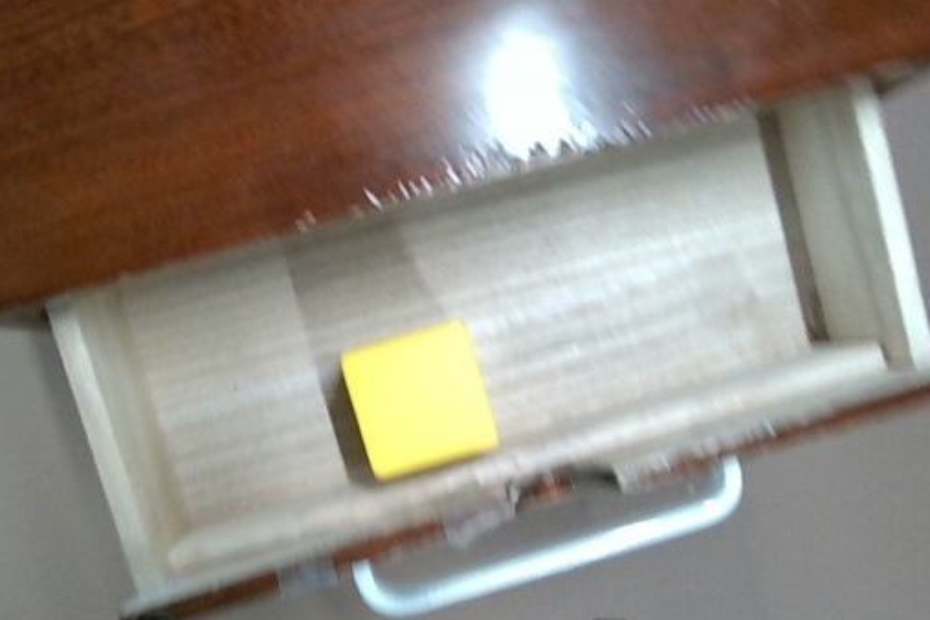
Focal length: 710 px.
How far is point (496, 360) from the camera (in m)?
0.317
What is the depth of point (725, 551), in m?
0.459
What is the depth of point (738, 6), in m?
0.230
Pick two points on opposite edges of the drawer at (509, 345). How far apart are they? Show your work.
True size ≈ 32.3 cm
Edge pixels: (96, 461), (906, 234)
Apparent size = √((906 − 96)² + (461 − 234)²) = 841 px
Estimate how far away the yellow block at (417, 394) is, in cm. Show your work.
True size ≈ 5.0 cm
Edge pixels: (401, 337), (438, 464)
Apparent size = √((438 − 401)² + (464 − 337)²) = 132 px
Depth = focal length × true size / apparent size = 710 × 5.0 / 132 = 26.9 cm
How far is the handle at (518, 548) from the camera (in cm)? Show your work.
True size ≈ 16.4 cm
Edge pixels: (362, 595), (742, 483)
Apparent size = √((742 − 362)² + (595 − 483)²) = 396 px
Depth = focal length × true size / apparent size = 710 × 16.4 / 396 = 29.4 cm
